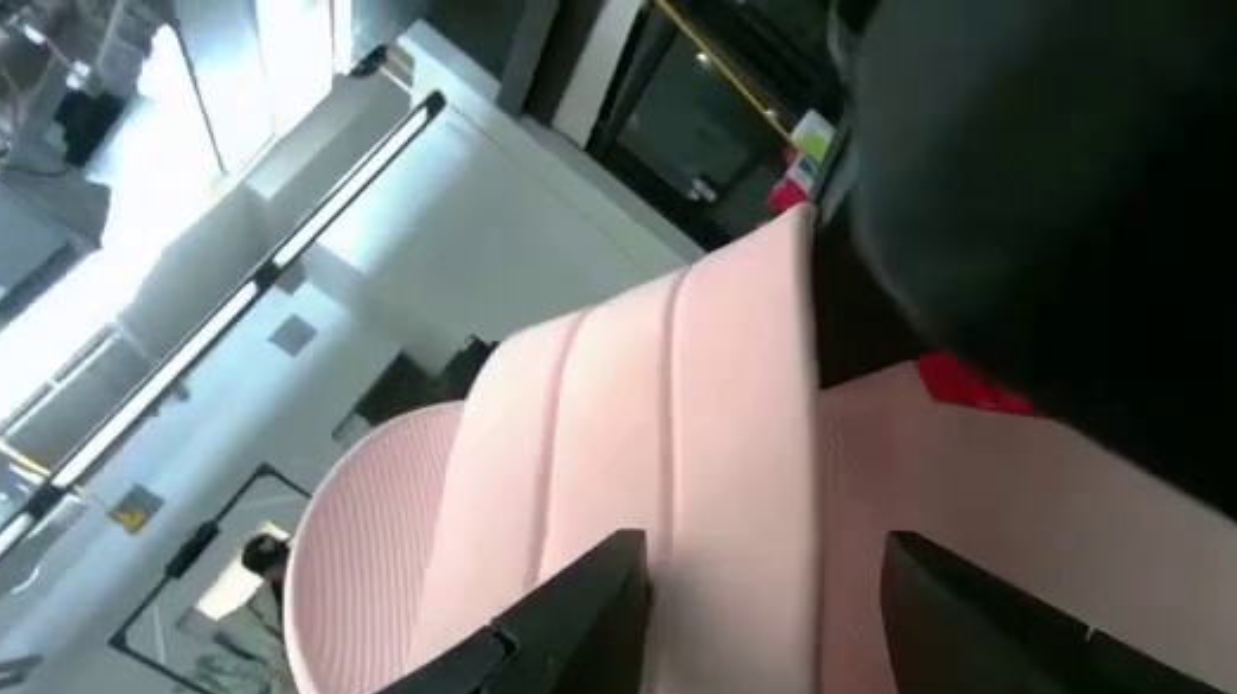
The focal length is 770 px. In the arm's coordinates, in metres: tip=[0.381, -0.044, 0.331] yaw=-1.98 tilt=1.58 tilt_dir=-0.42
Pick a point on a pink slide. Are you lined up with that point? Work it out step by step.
Pink slide: pixel (648, 418)
Going straight down, the gripper lands at: (769, 567)
Offset right in the image ≈ 0.000 m
Offset up in the image ≈ 0.017 m
Image right, in the arm's axes = (cos(yaw), sin(yaw)) = (cos(-1.98), sin(-1.98)) = (-0.398, -0.917)
Image up, in the arm's axes = (-sin(yaw), cos(yaw)) = (0.917, -0.398)
Move = offset right × image right + offset up × image up = 0.000 × (-0.398, -0.917) + 0.017 × (0.917, -0.398) = (0.016, -0.007) m
Target = tip + move = (0.381, -0.044) + (0.016, -0.007) = (0.397, -0.051) m
Length of the move = √(0.016² + (-0.007)²) = 0.017 m
Lined up (within 0.02 m)? 0.017 < 0.02, so yes
